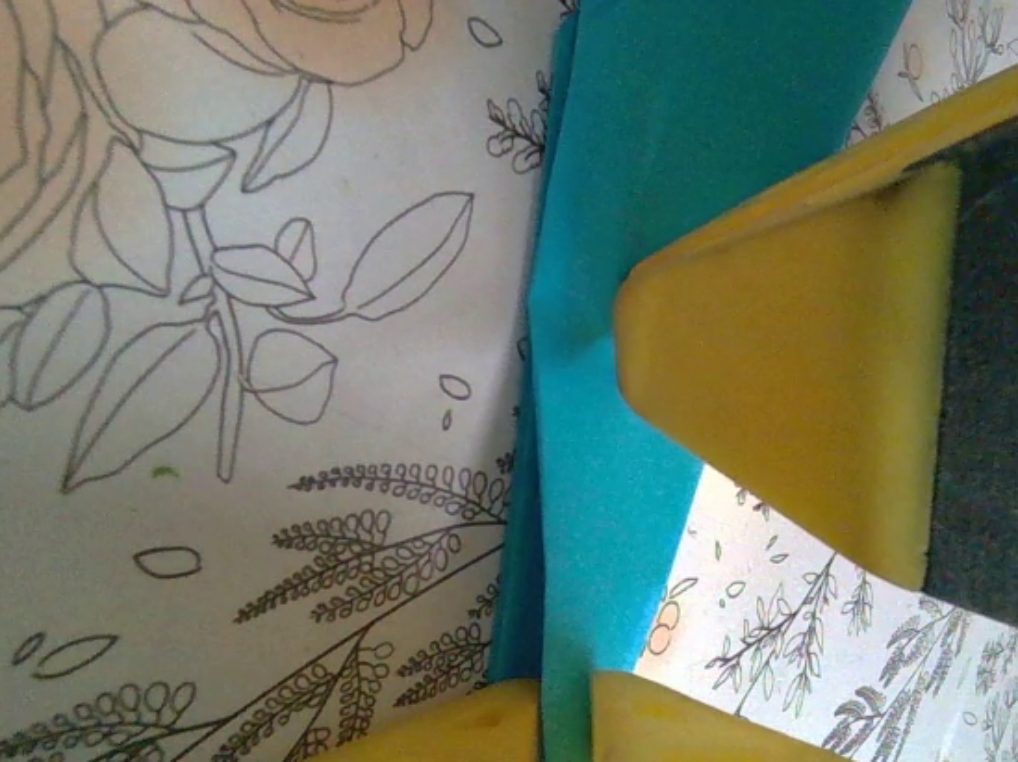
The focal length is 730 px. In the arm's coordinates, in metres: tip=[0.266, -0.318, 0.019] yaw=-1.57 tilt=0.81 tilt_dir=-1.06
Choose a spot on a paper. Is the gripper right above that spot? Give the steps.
Paper: at (243, 217)
Going straight down, the gripper lands at: (540, 697)
Gap right in the image: about -0.036 m
Gap up in the image: about 0.058 m
Image right, in the arm's axes = (cos(yaw), sin(yaw)) = (cos(-1.57), sin(-1.57)) = (0.001, -1.000)
Image up, in the arm's axes = (-sin(yaw), cos(yaw)) = (1.000, 0.001)
Move = gap right * image right + gap up * image up = -0.036 * (0.001, -1.000) + 0.058 * (1.000, 0.001) = (0.058, 0.036) m
Target = tip + move = (0.266, -0.318) + (0.058, 0.036) = (0.324, -0.282) m
Length of the move = sqrt(0.058^2 + 0.036^2) = 0.068 m
Lined up (within 0.02 m)? 0.068 >= 0.02, so no
